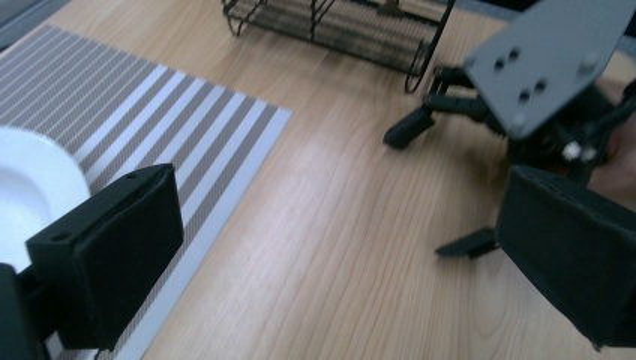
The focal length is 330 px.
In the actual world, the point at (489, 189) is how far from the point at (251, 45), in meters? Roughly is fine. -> That's roughly 0.27 meters.
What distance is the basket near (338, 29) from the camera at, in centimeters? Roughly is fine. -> I'd estimate 35 centimeters.
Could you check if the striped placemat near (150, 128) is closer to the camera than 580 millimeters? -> Yes
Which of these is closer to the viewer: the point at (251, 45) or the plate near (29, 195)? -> The plate near (29, 195), I think.
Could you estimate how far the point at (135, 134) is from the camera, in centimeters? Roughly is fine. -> Roughly 28 centimeters.
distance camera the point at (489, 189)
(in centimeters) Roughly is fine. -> Around 26 centimeters.
